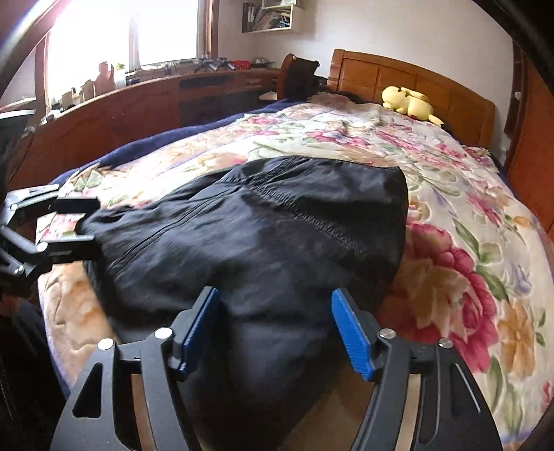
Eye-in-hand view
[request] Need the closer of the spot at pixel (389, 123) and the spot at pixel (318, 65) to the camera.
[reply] spot at pixel (389, 123)
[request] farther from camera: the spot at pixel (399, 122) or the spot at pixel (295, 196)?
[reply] spot at pixel (399, 122)
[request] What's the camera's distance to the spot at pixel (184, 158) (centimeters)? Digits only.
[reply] 49.9
